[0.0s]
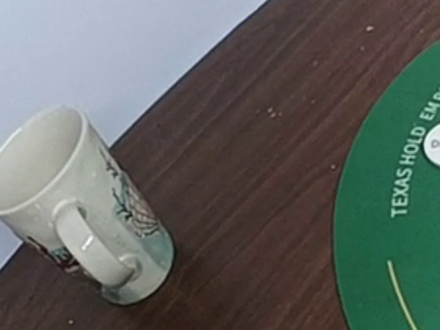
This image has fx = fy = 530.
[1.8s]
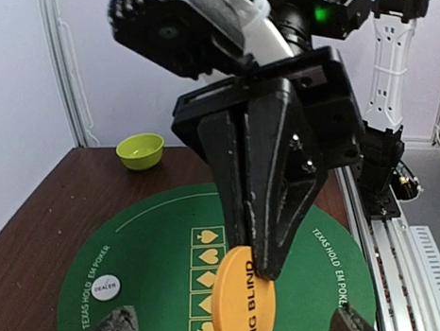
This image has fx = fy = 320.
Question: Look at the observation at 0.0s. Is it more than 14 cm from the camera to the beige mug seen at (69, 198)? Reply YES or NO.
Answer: YES

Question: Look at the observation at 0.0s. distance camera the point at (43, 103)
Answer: Estimated at 49.9 cm.

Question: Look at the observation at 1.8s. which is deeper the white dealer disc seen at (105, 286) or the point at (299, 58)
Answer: The white dealer disc seen at (105, 286) is deeper.

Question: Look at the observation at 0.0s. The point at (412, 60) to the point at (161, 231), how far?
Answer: Roughly 26.6 cm in a straight line.

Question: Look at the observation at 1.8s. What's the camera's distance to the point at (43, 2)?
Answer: I'd say 67.1 cm.

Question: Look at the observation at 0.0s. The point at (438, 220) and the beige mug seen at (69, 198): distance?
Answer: roughly 24.0 cm

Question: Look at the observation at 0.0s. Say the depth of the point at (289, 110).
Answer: It's roughly 47.1 cm from the lens.

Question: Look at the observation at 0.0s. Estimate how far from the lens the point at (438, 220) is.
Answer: It's 33.2 cm away.

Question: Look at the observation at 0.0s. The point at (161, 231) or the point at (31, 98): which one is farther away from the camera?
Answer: Probably the point at (31, 98).

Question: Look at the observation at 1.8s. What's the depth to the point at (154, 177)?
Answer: It's roughly 69.3 cm from the lens.

